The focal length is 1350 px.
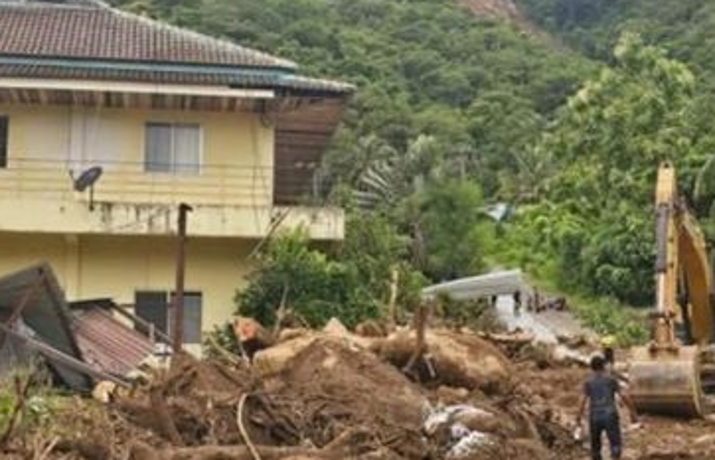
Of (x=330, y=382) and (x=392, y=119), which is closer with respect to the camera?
(x=330, y=382)

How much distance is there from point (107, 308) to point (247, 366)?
4853 millimetres

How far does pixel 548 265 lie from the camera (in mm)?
46324

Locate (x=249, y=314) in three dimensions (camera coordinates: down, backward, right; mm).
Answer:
(1473, -23427, -1869)

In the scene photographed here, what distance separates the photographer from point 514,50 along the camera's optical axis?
2738 inches

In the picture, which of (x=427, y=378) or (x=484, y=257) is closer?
(x=427, y=378)

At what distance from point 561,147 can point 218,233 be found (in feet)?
75.6

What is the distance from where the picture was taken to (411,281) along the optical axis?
2832cm

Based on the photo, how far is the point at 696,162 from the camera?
39516 mm

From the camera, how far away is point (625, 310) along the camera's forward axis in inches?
1539

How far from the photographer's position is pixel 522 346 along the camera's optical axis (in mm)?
24305

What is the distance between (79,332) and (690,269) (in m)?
9.61

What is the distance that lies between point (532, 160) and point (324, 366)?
1565 inches

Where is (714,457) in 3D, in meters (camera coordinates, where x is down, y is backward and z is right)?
(2.36, -14.21, 3.70)

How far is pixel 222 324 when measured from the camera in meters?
23.7

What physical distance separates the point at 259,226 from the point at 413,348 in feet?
19.5

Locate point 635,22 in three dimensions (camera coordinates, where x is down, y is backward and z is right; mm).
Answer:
(-10962, -71495, 14657)

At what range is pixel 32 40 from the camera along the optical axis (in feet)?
81.1

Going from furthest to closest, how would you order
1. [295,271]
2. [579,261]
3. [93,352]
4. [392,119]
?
[392,119] → [579,261] → [295,271] → [93,352]

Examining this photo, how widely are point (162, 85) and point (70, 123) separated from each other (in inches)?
84.3

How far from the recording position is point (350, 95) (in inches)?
959

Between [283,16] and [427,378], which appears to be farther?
[283,16]

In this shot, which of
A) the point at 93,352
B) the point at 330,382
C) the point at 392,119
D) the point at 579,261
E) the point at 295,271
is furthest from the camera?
the point at 392,119
